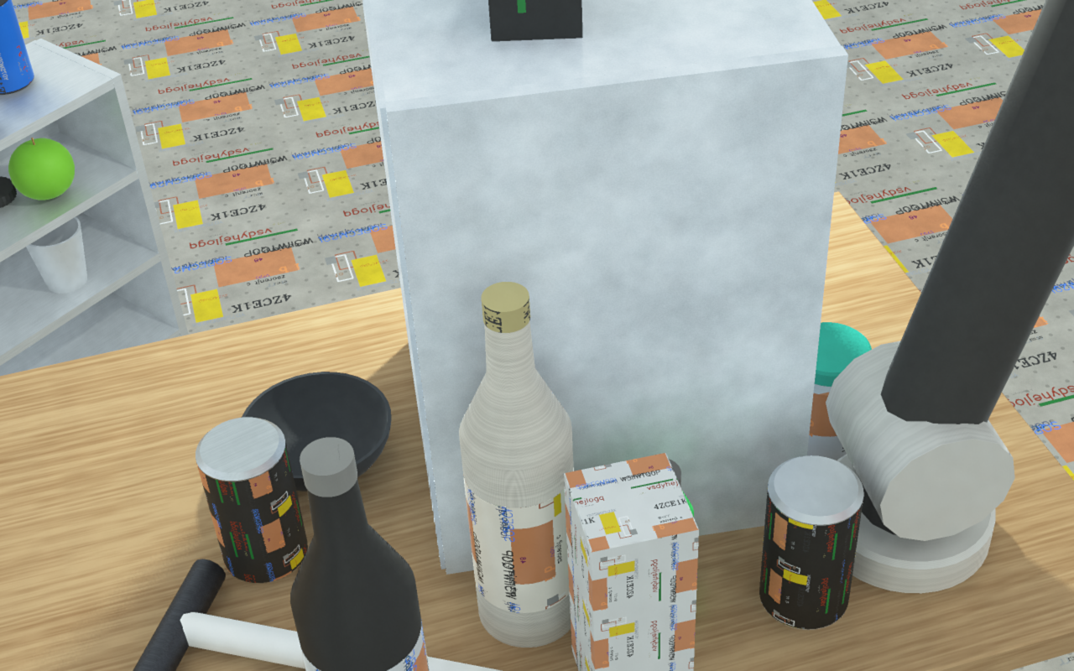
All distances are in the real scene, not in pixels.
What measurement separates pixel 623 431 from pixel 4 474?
0.543 m

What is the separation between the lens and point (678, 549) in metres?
0.927

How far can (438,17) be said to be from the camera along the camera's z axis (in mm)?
959

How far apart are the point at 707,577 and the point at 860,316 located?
1.130ft

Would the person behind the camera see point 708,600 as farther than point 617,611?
Yes

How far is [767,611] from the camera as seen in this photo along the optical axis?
109.6 cm

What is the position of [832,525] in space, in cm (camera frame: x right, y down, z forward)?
(20.2, 13.0, 100.9)

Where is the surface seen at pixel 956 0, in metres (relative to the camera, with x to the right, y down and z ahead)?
(0.965, -0.772, 3.409)

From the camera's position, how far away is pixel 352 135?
10.135ft

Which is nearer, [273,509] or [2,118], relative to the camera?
[273,509]

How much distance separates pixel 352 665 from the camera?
88.1cm

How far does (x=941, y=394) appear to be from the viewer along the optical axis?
1.019m

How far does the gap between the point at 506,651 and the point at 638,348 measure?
24.8 centimetres

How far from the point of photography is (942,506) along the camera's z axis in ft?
3.476

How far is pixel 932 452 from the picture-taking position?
3.346ft

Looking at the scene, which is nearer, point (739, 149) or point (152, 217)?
point (739, 149)

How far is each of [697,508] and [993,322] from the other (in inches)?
11.01

